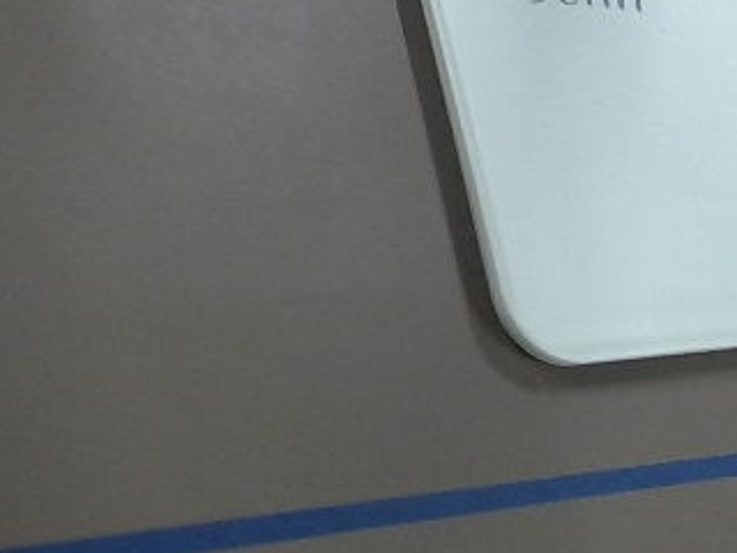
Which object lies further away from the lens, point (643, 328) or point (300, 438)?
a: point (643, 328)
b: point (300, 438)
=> a
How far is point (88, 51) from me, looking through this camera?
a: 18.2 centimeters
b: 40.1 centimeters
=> b
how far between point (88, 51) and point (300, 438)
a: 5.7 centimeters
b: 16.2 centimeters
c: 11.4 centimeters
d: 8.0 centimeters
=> b
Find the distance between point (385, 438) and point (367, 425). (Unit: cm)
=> 0.9 centimeters.
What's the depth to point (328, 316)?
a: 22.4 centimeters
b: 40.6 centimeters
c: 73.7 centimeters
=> b
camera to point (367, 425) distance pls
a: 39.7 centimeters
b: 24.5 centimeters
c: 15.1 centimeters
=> a
